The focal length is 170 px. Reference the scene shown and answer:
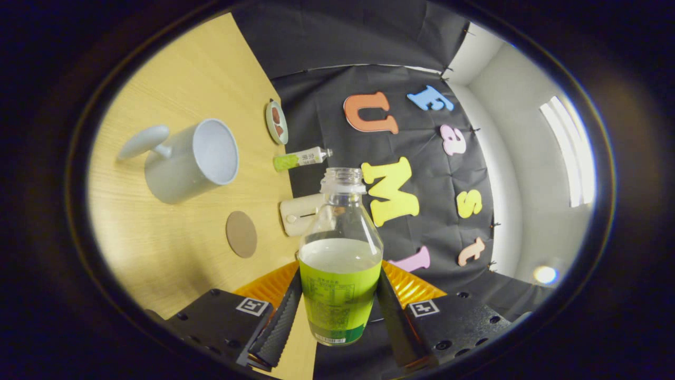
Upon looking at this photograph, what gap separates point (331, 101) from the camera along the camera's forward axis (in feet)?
2.697

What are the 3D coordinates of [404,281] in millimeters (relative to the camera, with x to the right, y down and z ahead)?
(44, 72, 99)

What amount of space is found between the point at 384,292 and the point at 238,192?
0.392 m

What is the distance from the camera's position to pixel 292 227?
530 mm

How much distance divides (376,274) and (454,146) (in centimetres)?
111.6

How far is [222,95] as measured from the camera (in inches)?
10.60

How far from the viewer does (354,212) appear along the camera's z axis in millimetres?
114

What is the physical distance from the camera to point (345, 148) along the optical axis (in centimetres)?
82.5

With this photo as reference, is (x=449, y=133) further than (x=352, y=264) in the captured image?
Yes

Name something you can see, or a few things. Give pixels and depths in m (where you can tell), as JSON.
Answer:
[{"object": "light wooden table", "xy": [174, 248]}, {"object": "white box", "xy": [300, 214], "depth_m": 0.517}, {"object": "green label", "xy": [340, 297], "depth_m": 0.096}, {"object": "round brown coaster", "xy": [241, 234], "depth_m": 0.324}, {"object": "small dish", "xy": [277, 122]}, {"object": "white cup", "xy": [192, 161]}]

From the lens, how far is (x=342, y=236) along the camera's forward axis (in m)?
0.107

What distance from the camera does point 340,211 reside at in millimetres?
114

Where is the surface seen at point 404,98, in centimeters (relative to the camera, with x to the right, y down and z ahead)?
(39.7, -69.4, 87.1)

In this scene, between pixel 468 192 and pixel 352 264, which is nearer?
pixel 352 264

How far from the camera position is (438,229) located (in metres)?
0.841

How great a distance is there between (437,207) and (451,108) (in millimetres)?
859

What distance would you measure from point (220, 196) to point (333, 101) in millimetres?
838

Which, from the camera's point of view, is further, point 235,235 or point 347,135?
point 347,135
